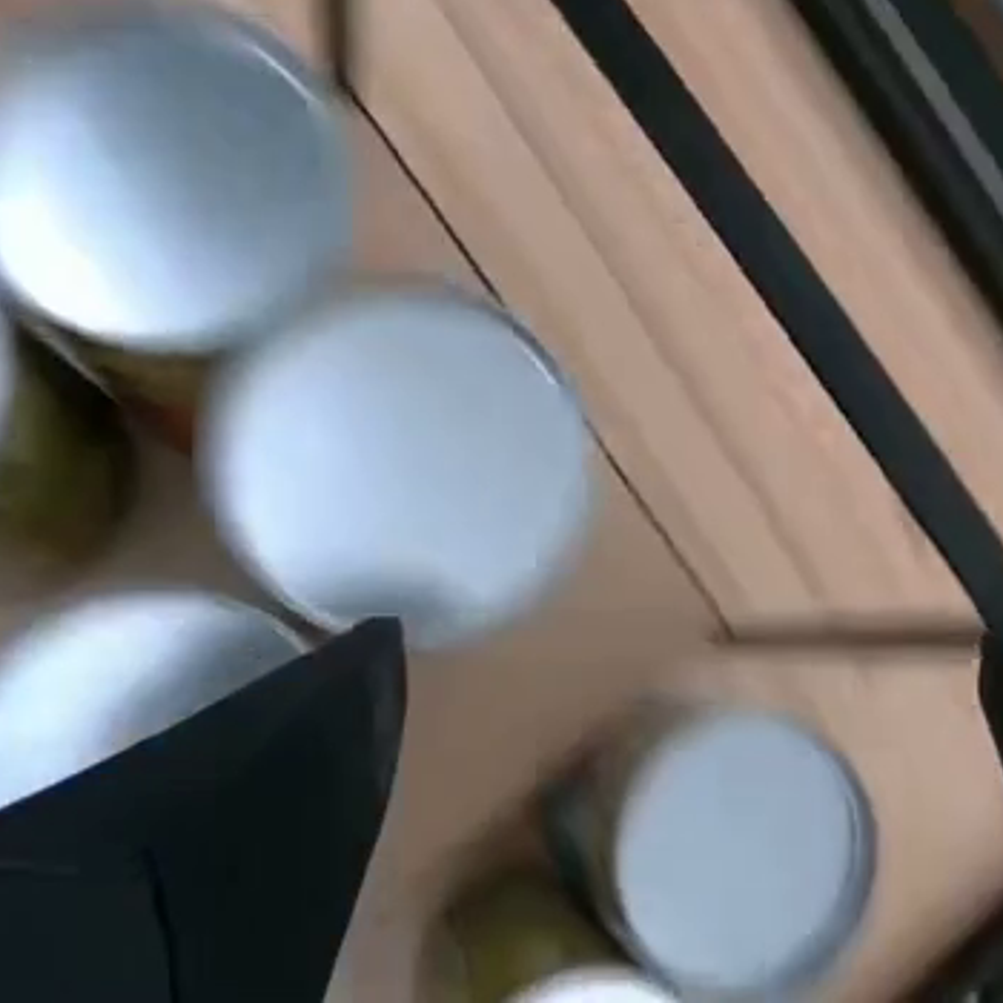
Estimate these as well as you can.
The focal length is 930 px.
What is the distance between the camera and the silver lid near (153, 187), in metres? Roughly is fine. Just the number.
0.17

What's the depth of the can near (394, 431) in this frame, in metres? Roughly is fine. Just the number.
0.18

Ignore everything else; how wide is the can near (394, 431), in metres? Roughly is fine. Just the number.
0.07

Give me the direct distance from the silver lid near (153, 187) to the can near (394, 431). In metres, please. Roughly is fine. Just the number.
0.06

